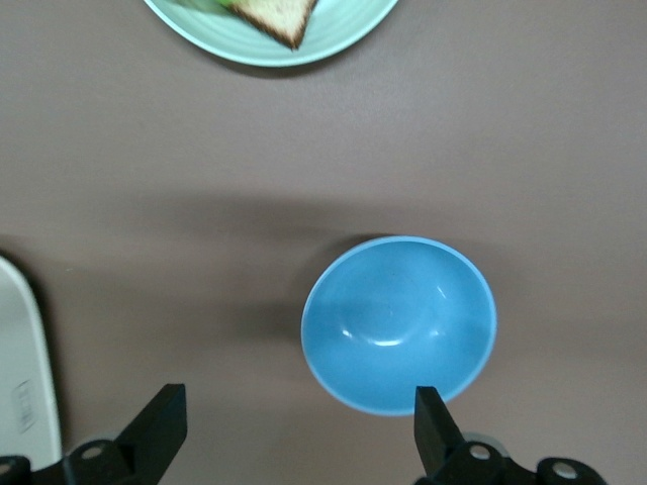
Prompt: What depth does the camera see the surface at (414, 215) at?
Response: Roughly 30.7 centimetres.

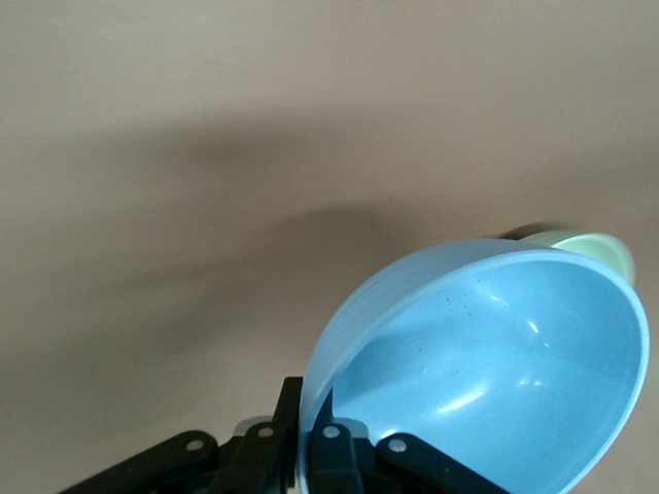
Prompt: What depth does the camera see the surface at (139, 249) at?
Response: Roughly 25.4 centimetres.

